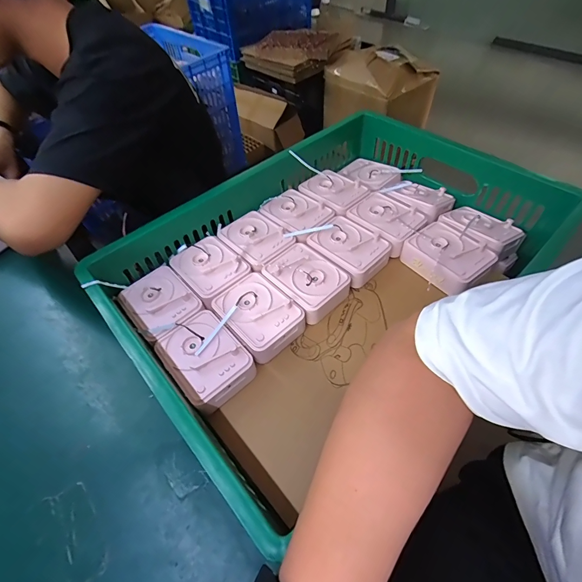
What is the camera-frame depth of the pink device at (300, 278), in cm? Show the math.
Edges: (285, 250), (336, 307)
Real size across the view ≈ 12.6 cm
Size in the image = √((336 − 285)² + (307 − 250)²) = 76 px
Focal length ≈ 330 px
Distance = focal length × real size ÷ size in the image = 330 × 12.6 ÷ 76 = 54.7 cm
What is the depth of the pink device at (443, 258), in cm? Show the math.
Edges: (413, 235), (477, 280)
Real size across the view ≈ 13.4 cm
Size in the image = √((477 − 413)² + (280 − 235)²) = 78 px
Distance = focal length × real size ÷ size in the image = 330 × 13.4 ÷ 78 = 56.7 cm
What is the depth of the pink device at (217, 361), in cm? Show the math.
Edges: (177, 326), (231, 398)
Real size across the view ≈ 12.8 cm
Size in the image = √((231 − 177)² + (398 − 326)²) = 90 px
Distance = focal length × real size ÷ size in the image = 330 × 12.8 ÷ 90 = 46.9 cm
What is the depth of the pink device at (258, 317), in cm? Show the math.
Edges: (236, 283), (288, 345)
Real size across the view ≈ 12.5 cm
Size in the image = √((288 − 236)² + (345 − 283)²) = 81 px
Distance = focal length × real size ÷ size in the image = 330 × 12.5 ÷ 81 = 50.9 cm
